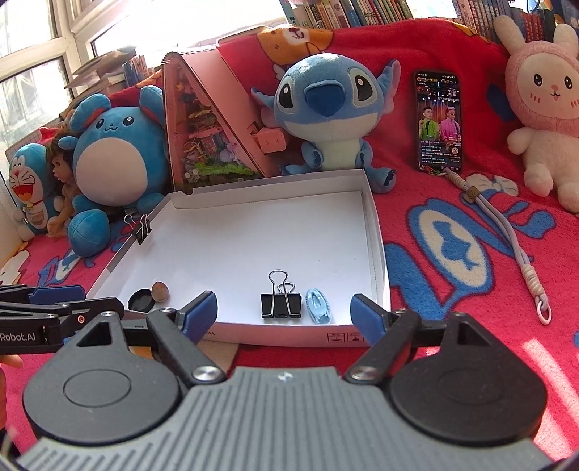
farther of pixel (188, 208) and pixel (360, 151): pixel (188, 208)
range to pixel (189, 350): 7 cm
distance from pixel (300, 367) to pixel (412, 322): 13 cm
